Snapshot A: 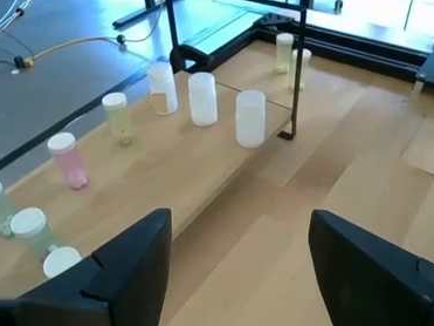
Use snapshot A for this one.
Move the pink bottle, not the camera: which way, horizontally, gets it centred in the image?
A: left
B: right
B
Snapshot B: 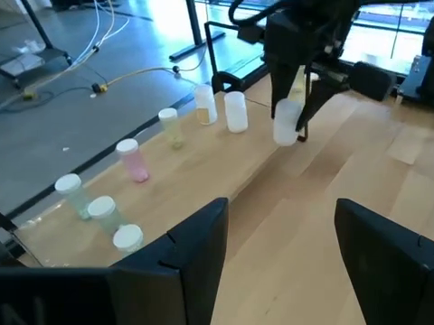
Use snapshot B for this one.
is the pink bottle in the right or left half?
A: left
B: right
A
